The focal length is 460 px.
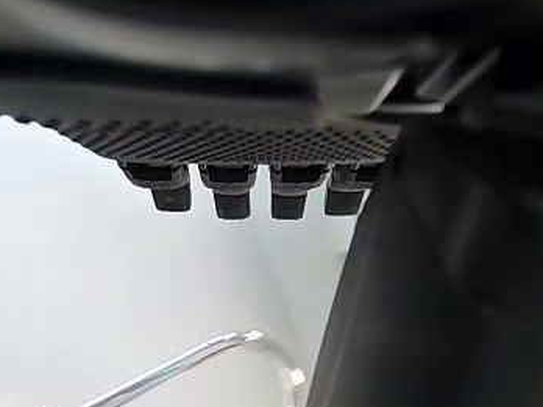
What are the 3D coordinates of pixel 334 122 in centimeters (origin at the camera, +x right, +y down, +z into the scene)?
(0.8, -1.0, 6.0)

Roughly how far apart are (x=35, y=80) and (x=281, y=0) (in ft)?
0.094

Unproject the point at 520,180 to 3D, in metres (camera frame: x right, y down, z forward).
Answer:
(0.025, -0.002, 0.049)

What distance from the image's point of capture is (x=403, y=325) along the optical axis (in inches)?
2.11

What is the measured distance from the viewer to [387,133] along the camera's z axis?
64 mm

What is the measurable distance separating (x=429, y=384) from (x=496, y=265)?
0.015 meters

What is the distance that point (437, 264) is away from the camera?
5.2 cm

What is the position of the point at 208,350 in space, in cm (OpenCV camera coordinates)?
(-8.3, 19.3, 58.9)

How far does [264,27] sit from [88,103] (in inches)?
0.94

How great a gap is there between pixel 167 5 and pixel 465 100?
1.26 inches

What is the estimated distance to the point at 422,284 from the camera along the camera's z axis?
53mm

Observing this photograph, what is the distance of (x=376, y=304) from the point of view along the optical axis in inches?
2.21

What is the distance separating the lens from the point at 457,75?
0.052 m

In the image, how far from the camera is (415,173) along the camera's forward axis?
5.5 centimetres

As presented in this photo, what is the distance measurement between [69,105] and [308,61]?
0.029 meters

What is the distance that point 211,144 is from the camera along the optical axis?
0.073 meters

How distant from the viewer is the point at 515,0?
47 mm
